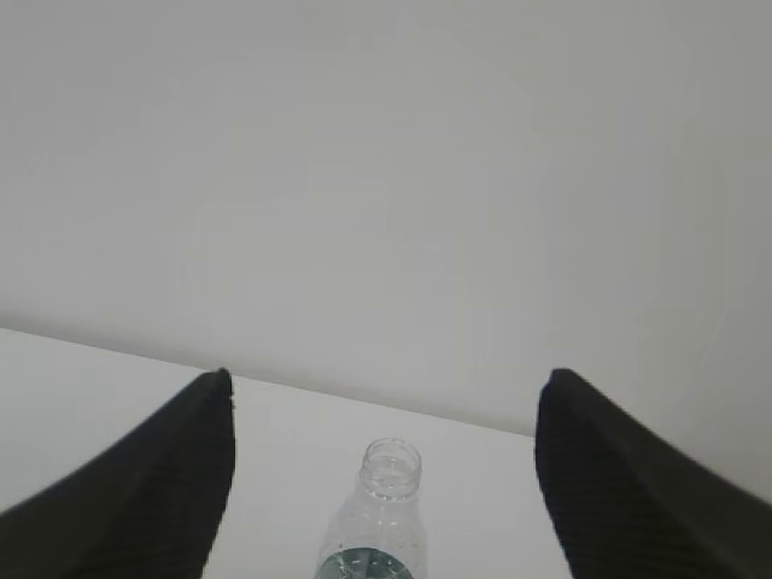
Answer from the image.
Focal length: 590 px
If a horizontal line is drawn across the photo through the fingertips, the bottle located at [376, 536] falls below it.
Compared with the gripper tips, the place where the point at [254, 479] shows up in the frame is lower.
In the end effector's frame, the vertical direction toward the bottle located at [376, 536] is down.
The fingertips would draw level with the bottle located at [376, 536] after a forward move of 10.8 cm.
